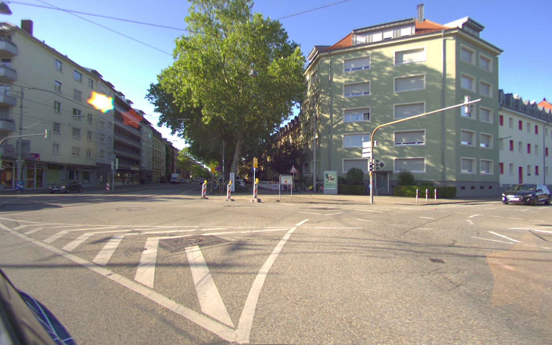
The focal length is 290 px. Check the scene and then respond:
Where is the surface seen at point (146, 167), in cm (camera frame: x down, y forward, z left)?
(-110, 7780, 3408)

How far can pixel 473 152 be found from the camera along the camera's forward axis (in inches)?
1201

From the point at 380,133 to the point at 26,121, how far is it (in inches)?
1590

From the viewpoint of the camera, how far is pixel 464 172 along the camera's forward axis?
2956cm

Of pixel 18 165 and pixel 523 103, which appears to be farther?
pixel 523 103

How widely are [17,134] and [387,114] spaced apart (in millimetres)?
41047

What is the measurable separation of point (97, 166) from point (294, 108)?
1361 inches

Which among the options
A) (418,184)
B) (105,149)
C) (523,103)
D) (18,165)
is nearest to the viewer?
(418,184)

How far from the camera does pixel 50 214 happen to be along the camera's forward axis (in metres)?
8.12

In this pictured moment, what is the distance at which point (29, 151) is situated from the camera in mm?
33377

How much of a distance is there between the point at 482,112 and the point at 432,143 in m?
7.78

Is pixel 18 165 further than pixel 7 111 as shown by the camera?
Yes

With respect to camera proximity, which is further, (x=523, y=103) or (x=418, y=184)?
(x=523, y=103)

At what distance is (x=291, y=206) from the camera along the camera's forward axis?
1142 centimetres

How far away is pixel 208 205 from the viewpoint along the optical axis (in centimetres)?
1118

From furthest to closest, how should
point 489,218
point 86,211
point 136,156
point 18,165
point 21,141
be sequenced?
point 136,156 > point 18,165 > point 21,141 > point 489,218 > point 86,211

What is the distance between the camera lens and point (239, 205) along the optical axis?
440 inches

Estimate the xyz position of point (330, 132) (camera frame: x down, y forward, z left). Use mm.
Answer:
(-4490, 34394, -7014)

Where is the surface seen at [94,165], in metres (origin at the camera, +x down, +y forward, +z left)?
(-1.02, 46.41, 28.63)

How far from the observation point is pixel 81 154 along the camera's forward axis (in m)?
42.9

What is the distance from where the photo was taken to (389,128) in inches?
1248

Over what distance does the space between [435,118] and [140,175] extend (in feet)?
219

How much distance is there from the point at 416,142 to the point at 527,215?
68.6ft
